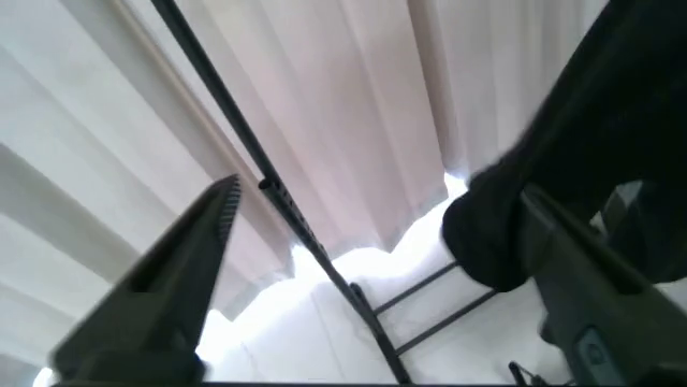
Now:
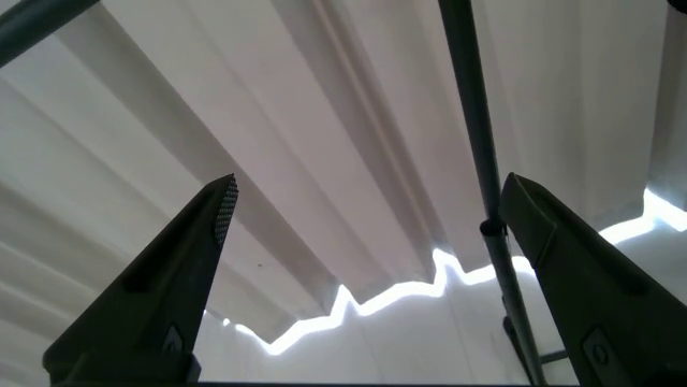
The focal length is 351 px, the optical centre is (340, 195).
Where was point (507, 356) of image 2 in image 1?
[355, 317]
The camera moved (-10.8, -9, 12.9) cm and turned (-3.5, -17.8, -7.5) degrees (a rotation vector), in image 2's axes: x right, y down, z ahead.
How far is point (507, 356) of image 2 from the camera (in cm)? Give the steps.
In image 1: (355, 317)
Lens distortion: small
Without the rotation = (355, 317) rotated by (3.5, 17.8, 7.5) degrees = (452, 308)
Parallax in x = 452 − 507 = -55 px
Pixels from centre = 452 − 340 = 112 px
Depth = (focal length × move right − pixels from centre × move ahead) / parallax = (351 × (-10.8) − 112 × 12.9) / (-55) = (-3790.8 − 1444.8) / (-55) = -5235.6 / (-55) = 95.2 cm
